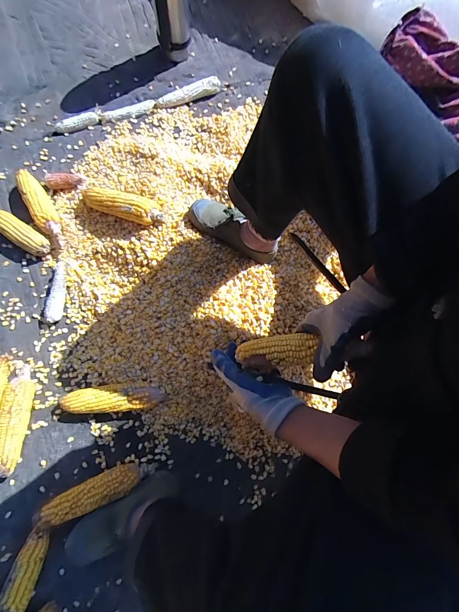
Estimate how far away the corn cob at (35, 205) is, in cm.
71.7
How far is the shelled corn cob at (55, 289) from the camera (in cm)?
68.5
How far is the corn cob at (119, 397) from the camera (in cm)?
62.9
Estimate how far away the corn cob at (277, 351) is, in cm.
42.3
